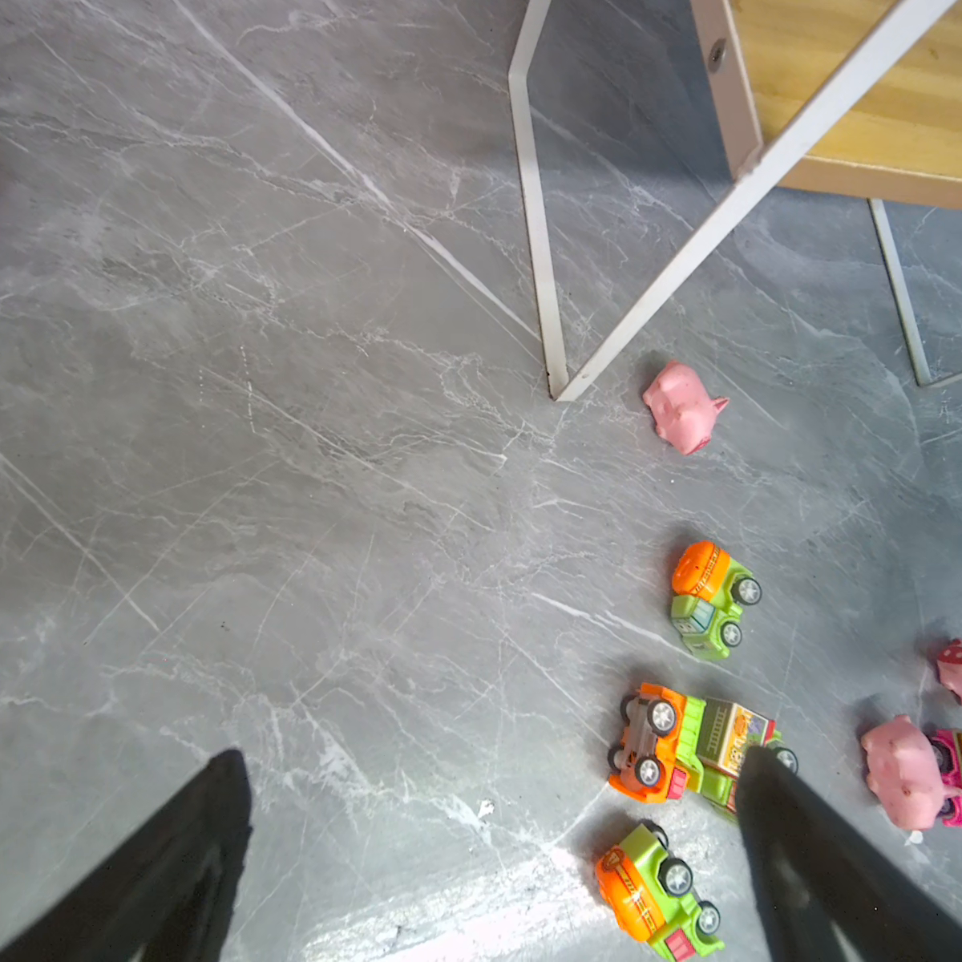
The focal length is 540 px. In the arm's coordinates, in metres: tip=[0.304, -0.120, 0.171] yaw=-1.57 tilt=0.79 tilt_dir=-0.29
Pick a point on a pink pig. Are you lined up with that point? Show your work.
Pink pig: at (678, 402)
Spot straight below the gripper: (398, 693)
Offset right in the picture ~ 0.138 m
Offset up in the picture ~ 0.135 m
Picture right, in the arm's axes = (cos(yaw), sin(yaw)) = (cos(-1.57), sin(-1.57)) = (0.001, -1.000)
Picture up, in the arm's axes = (-sin(yaw), cos(yaw)) = (1.000, 0.001)
Move = offset right * picture right + offset up * picture up = 0.138 * (0.001, -1.000) + 0.135 * (1.000, 0.001) = (0.135, -0.138) m
New position = tip + move = (0.304, -0.120) + (0.135, -0.138) = (0.439, -0.258) m
Distance to move = sqrt(0.135**2 + (-0.138)**2) = 0.193 m
Lined up (within 0.02 m)? 0.193 >= 0.02, so no
